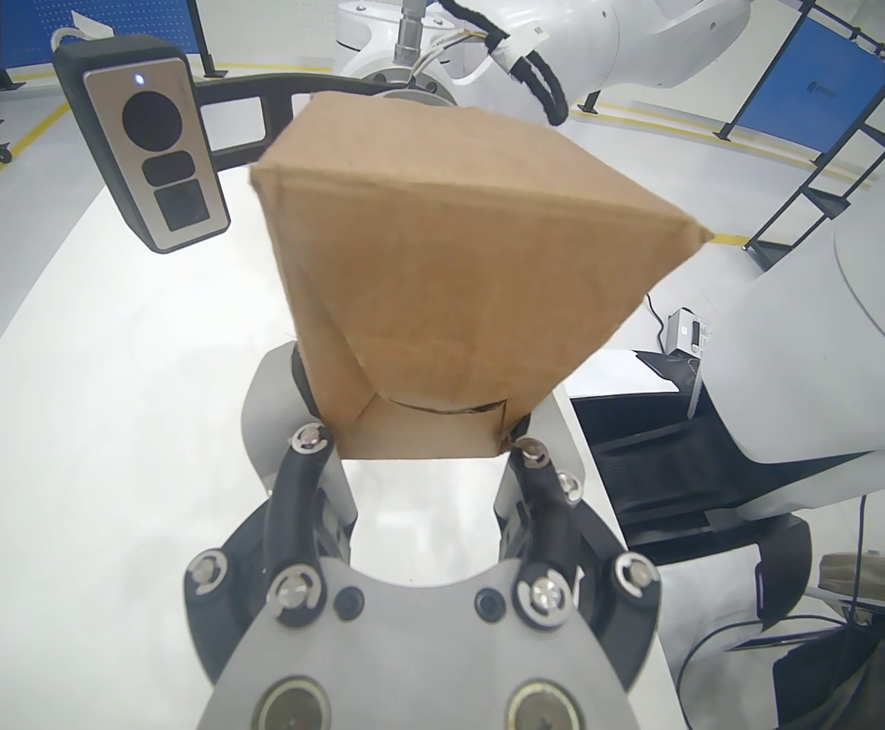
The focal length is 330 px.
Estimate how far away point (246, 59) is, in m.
2.16
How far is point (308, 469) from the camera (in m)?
0.08
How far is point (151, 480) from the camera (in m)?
0.26
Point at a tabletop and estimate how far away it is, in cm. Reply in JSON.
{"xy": [118, 429], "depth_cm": 27.4}
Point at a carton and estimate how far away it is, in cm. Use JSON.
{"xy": [449, 276], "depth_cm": 6.0}
